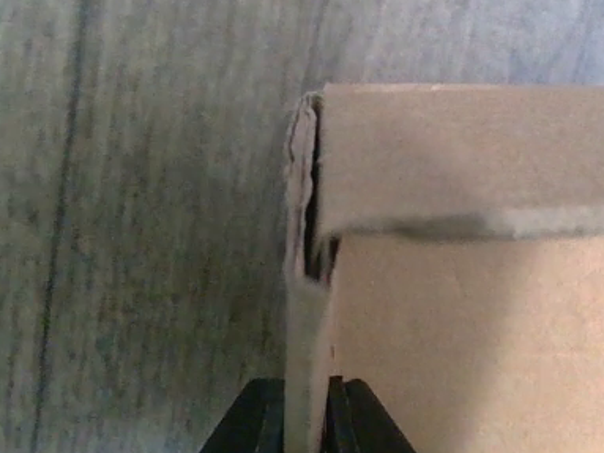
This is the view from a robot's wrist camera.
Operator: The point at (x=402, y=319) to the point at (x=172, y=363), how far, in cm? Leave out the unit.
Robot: 4.5
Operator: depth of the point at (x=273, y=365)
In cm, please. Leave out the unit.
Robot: 12.7
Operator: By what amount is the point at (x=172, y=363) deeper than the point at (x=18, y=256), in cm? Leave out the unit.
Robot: 2.1
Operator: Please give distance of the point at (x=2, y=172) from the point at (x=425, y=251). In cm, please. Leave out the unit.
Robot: 7.4
